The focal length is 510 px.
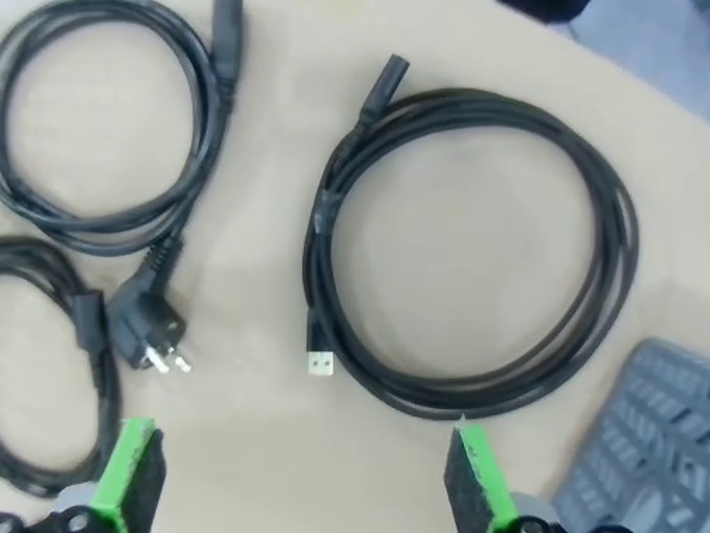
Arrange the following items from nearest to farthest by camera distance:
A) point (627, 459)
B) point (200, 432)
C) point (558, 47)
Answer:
point (627, 459), point (558, 47), point (200, 432)

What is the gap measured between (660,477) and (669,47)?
1.212 metres

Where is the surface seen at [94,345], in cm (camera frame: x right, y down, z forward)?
(-13.8, 4.0, 24.5)

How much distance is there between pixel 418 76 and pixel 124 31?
163mm

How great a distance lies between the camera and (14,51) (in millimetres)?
236

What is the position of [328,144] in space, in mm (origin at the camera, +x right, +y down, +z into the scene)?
(-13, -61, 251)

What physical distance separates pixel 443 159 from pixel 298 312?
4.24 inches

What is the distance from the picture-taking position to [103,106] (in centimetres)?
25.0

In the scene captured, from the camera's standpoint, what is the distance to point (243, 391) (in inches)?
10.60

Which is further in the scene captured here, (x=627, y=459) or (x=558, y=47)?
(x=558, y=47)

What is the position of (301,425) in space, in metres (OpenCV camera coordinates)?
(-0.030, 0.087, 0.271)

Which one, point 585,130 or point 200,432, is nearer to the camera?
point 585,130

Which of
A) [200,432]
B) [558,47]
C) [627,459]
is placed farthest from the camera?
[200,432]

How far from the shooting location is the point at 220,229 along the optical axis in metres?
0.258

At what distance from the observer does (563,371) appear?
0.255 metres

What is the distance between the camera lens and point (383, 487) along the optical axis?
0.905 ft

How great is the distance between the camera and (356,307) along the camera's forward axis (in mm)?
262

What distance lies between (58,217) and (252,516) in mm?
207

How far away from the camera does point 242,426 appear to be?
10.71 inches

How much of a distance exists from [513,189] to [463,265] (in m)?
0.047

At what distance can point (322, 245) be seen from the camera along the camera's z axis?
9.65 inches

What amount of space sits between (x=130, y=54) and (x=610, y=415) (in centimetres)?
33.4

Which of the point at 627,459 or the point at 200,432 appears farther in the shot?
the point at 200,432
